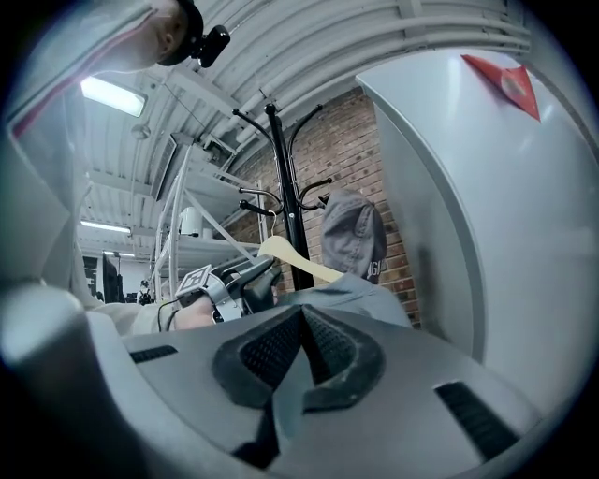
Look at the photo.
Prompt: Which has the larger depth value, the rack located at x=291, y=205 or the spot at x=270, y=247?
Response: The rack located at x=291, y=205 is the more distant one.

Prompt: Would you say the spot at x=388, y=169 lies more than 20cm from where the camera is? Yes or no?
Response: yes

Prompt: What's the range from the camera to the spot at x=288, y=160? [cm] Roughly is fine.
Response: The spot at x=288, y=160 sits about 40cm away.

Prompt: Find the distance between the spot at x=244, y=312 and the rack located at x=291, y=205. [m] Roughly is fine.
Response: 0.27m or so.

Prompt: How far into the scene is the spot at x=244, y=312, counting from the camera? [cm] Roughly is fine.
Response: Estimated at 19cm.

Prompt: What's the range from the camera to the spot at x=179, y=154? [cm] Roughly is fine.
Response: About 119cm from the camera.

